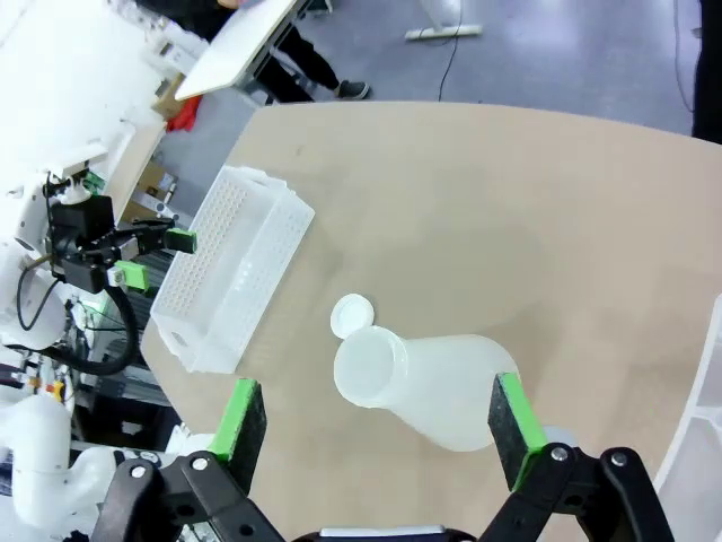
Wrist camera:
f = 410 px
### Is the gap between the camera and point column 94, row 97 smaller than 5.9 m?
Yep

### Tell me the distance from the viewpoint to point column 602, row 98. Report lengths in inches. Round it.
47

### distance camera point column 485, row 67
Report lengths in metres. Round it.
1.58

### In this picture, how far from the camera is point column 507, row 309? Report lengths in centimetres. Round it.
36

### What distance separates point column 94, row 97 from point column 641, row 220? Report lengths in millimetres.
4441

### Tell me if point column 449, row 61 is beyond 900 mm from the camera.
Yep

